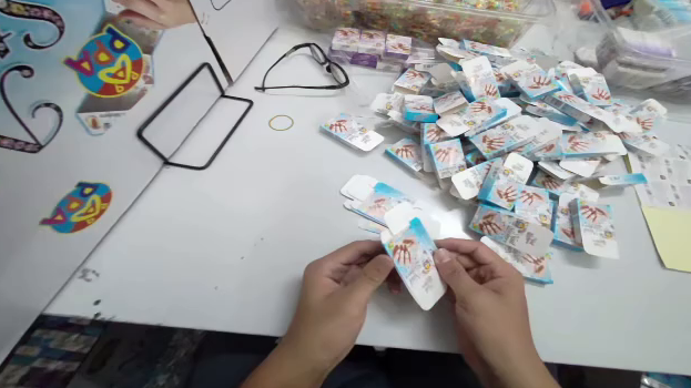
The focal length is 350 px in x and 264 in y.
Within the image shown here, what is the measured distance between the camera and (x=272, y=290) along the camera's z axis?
15.48 inches

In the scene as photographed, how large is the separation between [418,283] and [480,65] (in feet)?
1.091

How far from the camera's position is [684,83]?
493 mm

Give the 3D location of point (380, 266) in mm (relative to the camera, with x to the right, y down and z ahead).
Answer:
(31, 77, 319)

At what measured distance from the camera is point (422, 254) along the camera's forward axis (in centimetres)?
34.1

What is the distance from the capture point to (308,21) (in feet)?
1.795

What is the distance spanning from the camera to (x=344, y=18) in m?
0.516

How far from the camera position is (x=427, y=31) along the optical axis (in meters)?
0.524

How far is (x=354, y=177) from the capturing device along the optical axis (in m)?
0.445

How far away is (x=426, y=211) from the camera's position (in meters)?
0.431

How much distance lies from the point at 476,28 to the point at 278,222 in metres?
0.499

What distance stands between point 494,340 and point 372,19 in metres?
0.580

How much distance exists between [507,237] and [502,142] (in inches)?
5.59

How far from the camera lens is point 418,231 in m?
0.343

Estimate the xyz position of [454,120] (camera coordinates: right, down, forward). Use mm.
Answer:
(134, -117, 405)

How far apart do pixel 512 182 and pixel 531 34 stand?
0.534 metres

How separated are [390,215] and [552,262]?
0.225m

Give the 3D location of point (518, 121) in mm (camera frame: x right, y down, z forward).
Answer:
(213, -115, 397)
